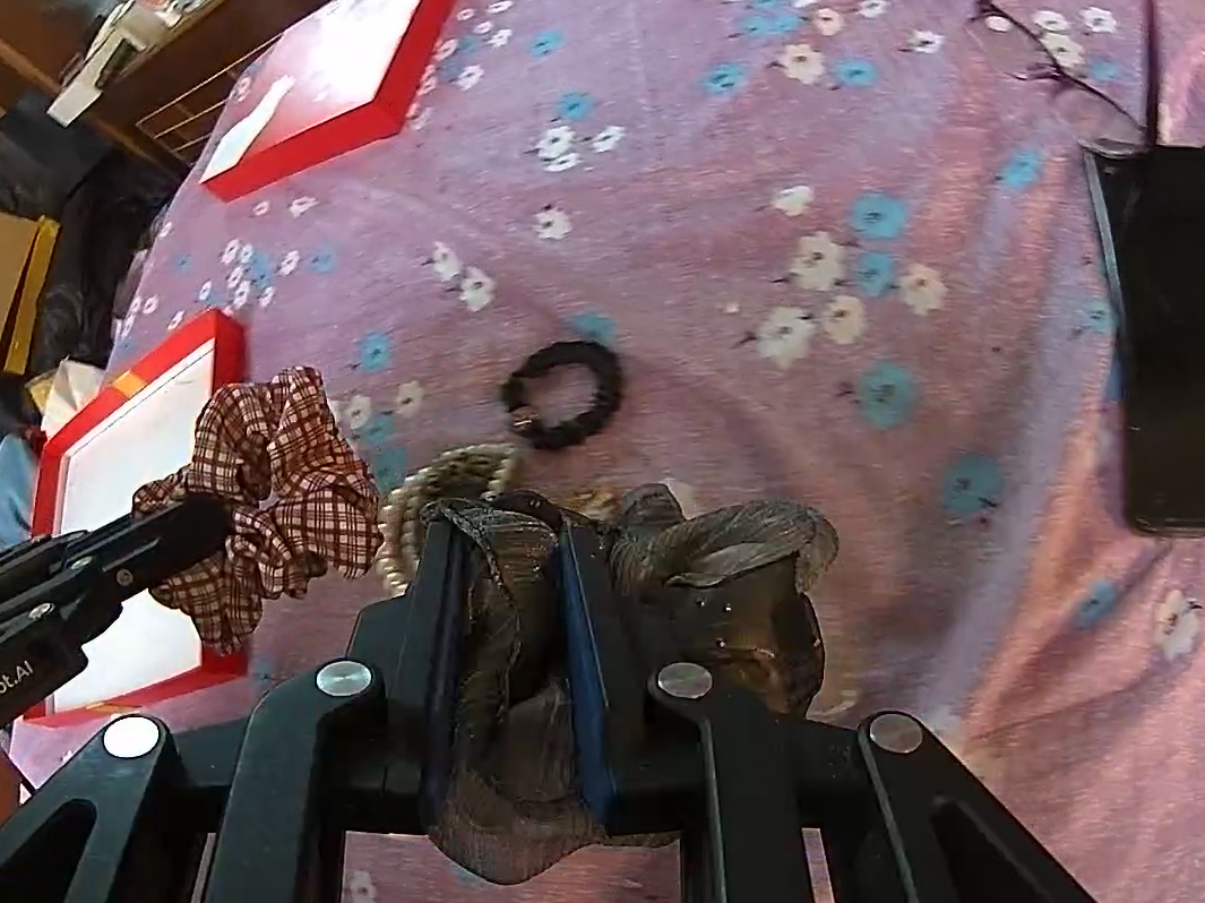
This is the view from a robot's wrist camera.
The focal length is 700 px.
Suppose a sound pulse were emitted from the camera. Which would it hit later, the red box lid at (341,82) or the black scrunchie at (573,352)?
[A] the black scrunchie [B] the red box lid
Answer:
[B]
Suppose a caption reads 'the black scrunchie at (573,352) appears on the right side of the red box lid at (341,82)'. Is the caption correct?
[A] yes [B] no
Answer:
[A]
With a gradient filter shading the lower part of the frame, which of the black scrunchie at (573,352) or the red box lid at (341,82) receives heavier shading?
[A] the black scrunchie [B] the red box lid
Answer:
[A]
Is a leftward move in the image the correct choice for getting from the black scrunchie at (573,352) to the plaid scrunchie at (272,454)?
[A] no [B] yes
Answer:
[B]
If the arm drove the camera straight at either of the black scrunchie at (573,352) or the red box lid at (341,82) at the same speed, which would leave less time to stop before impact?
[A] the black scrunchie [B] the red box lid
Answer:
[A]
